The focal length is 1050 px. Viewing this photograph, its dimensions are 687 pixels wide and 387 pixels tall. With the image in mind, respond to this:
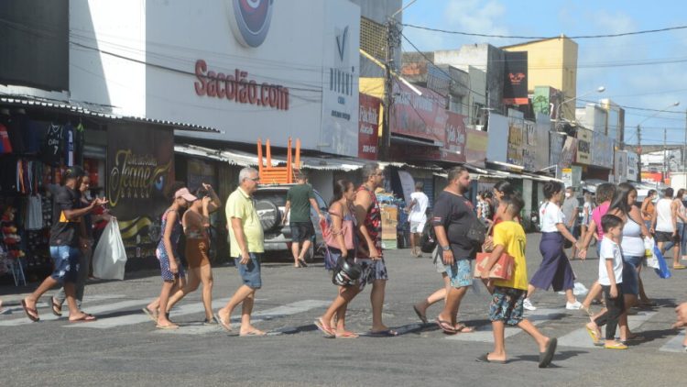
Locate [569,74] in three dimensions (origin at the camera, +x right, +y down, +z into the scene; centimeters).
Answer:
(1600, -840, 7456)

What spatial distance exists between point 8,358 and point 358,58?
27613 mm

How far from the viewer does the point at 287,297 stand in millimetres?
14906

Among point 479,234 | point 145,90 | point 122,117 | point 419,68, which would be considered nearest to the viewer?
point 479,234

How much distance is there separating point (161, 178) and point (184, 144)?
326 centimetres

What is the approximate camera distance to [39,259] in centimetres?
1731

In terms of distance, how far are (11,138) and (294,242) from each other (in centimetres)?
641

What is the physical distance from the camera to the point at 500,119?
2039 inches

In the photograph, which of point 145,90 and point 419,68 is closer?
point 145,90

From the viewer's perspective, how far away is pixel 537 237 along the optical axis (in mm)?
39969

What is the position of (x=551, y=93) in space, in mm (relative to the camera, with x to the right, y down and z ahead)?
(12562, -5991, 63438)

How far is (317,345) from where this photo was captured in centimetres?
1003

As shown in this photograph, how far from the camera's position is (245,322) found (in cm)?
1073

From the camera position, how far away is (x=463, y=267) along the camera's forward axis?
35.8ft

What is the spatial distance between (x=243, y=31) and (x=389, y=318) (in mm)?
15918

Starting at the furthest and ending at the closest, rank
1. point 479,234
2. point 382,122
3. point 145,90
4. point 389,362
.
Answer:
point 382,122, point 145,90, point 479,234, point 389,362

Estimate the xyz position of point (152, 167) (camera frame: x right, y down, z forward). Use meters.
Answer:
(-3.77, -0.51, 20.75)

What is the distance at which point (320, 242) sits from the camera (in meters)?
22.6

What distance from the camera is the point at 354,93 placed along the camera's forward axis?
3516cm

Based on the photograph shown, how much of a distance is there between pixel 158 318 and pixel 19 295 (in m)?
4.47

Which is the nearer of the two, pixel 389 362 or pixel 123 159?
pixel 389 362

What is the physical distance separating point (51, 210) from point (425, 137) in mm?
23876
